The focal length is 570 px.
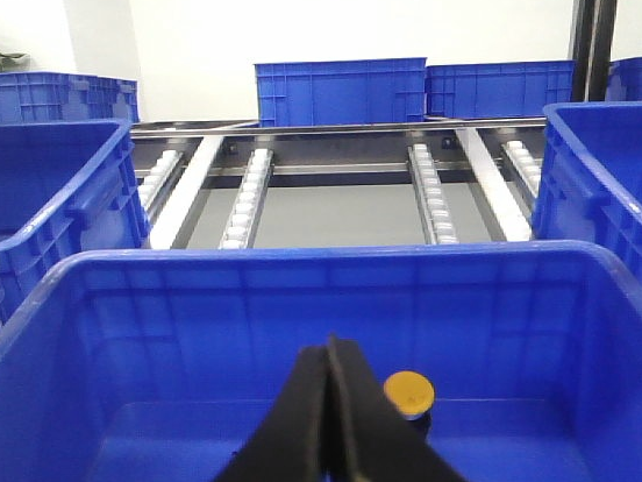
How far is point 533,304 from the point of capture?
0.469 meters

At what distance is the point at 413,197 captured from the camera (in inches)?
40.30

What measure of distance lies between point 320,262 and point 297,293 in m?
0.036

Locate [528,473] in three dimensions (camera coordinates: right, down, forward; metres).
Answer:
(0.165, 0.184, 0.464)

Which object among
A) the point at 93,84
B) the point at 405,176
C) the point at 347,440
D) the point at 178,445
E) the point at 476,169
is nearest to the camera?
the point at 347,440

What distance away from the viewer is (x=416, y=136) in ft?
3.603

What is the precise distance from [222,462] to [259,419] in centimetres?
5.1

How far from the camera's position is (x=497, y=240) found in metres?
0.789

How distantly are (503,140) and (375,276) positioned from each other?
72.6 cm

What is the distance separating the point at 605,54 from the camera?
68.88 inches

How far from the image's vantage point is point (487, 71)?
177.2cm

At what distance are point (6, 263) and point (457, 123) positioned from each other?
87.4cm

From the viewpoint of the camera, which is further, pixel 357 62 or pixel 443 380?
pixel 357 62

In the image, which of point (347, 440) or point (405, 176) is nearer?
point (347, 440)

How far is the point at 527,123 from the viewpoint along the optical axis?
3.607ft

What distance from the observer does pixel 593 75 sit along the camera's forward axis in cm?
177.1

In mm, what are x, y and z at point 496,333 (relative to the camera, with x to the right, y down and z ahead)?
(147, 77, 485)

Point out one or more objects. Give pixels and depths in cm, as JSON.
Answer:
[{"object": "box", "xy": [601, 314], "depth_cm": 42.8}]
